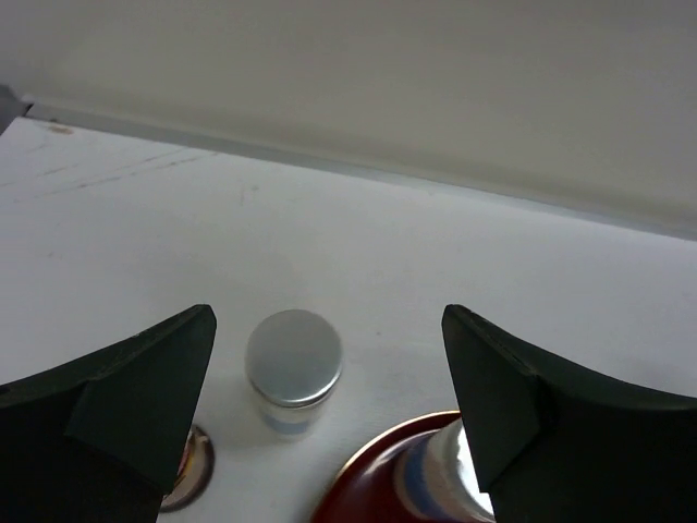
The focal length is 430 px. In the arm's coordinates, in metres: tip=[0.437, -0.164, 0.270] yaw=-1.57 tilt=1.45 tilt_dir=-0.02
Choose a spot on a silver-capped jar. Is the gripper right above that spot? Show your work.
Silver-capped jar: pixel (294, 348)
Going straight down, the gripper lands at: (301, 399)
Offset right in the image ~ -0.006 m
Offset up in the image ~ 0.030 m
Image right, in the arm's axes = (cos(yaw), sin(yaw)) = (cos(-1.57), sin(-1.57)) = (0.001, -1.000)
Image up, in the arm's axes = (-sin(yaw), cos(yaw)) = (1.000, 0.001)
Move = offset right * image right + offset up * image up = -0.006 * (0.001, -1.000) + 0.030 * (1.000, 0.001) = (0.030, 0.006) m
Target = tip + move = (0.437, -0.164) + (0.030, 0.006) = (0.467, -0.158) m
Distance to move = sqrt(0.030**2 + 0.006**2) = 0.031 m
Lined up (within 0.02 m)? 0.031 >= 0.02, so no
